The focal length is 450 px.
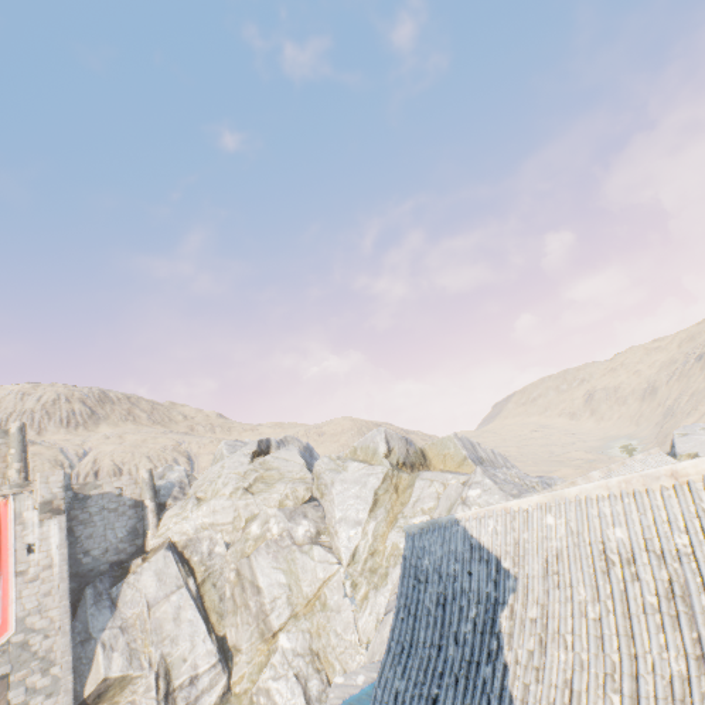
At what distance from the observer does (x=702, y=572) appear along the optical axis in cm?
577

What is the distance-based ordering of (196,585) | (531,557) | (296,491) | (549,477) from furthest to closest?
(549,477), (296,491), (196,585), (531,557)

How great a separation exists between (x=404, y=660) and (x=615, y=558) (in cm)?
422

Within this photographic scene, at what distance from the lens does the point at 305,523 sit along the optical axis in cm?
3222

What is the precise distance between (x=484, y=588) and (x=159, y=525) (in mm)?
33686

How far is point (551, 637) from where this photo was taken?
22.2ft

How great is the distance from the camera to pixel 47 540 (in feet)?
94.4

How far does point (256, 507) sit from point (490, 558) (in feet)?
98.4

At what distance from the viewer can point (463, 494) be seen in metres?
26.8

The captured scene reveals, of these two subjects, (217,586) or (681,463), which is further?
(217,586)

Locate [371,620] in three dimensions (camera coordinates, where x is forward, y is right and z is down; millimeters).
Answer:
(26145, 1054, 15399)

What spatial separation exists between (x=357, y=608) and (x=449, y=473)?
38.5ft

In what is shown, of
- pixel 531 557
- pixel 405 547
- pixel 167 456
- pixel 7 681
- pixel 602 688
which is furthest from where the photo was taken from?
pixel 167 456

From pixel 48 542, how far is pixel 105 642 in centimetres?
725

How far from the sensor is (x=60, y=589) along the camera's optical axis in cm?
2811

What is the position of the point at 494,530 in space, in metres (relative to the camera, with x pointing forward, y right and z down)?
(8.60, 2.65, 3.37)

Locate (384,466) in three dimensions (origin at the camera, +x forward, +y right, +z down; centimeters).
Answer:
(3341, 229, 852)

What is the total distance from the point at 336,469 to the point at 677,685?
30542 mm

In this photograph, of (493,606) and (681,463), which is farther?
(493,606)

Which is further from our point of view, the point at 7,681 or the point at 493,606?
the point at 7,681

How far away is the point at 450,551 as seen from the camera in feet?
30.2

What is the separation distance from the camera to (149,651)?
95.0 ft

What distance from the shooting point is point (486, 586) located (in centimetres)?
809
